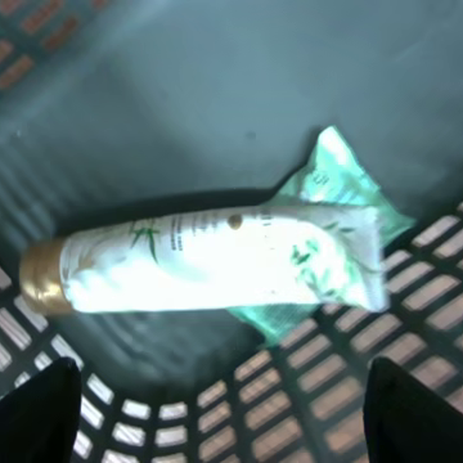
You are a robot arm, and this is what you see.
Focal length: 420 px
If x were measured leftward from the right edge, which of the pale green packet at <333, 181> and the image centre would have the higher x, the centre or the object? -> the centre
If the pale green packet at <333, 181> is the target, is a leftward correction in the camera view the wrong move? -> yes
